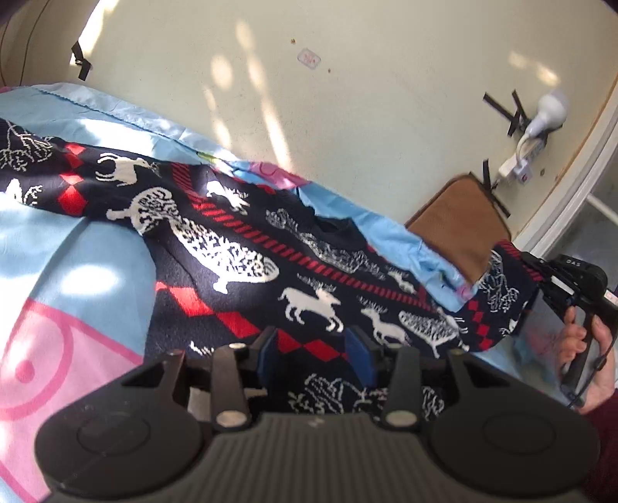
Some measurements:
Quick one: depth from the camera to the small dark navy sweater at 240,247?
Its depth is about 0.205 m.

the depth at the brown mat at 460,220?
It's 0.531 m away.

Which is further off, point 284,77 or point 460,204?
Probably point 460,204.

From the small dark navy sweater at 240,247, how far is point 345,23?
They're about 0.358 m apart.

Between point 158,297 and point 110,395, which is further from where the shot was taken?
Looks like point 158,297.

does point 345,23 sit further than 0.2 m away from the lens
yep

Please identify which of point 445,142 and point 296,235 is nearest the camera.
Point 296,235 is closer.

